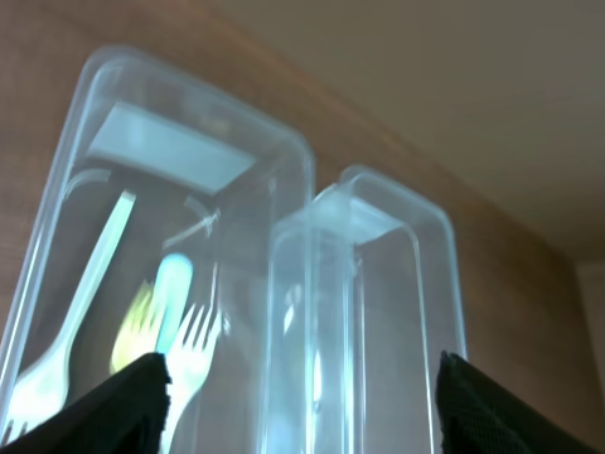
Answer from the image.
How far left or right should I steer the arm to line up with the fork at x=190, y=355?
(A) 7.6 centimeters left (B) 7.6 centimeters right
-> A
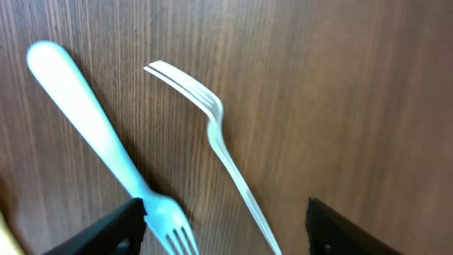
How far left or right should I steer the arm to line up with the fork at x=55, y=71?
(A) 9.3 centimeters right (B) 9.3 centimeters left
-> B
